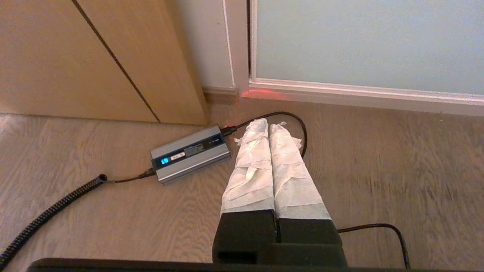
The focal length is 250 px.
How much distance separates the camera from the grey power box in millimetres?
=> ~731 millimeters.
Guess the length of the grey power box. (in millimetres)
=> ~220 millimeters.
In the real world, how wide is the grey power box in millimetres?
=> ~107 millimeters.
